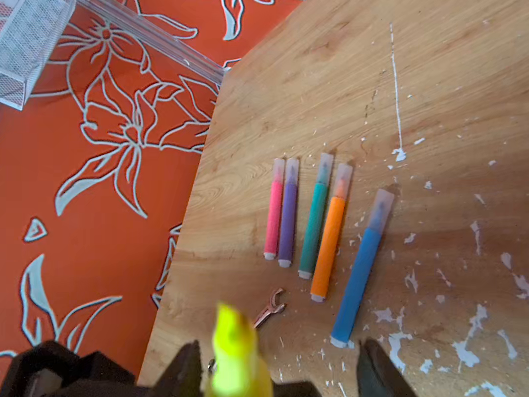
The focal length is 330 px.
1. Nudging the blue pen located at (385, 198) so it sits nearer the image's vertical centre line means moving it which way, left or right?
left
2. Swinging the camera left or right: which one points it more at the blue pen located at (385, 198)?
right
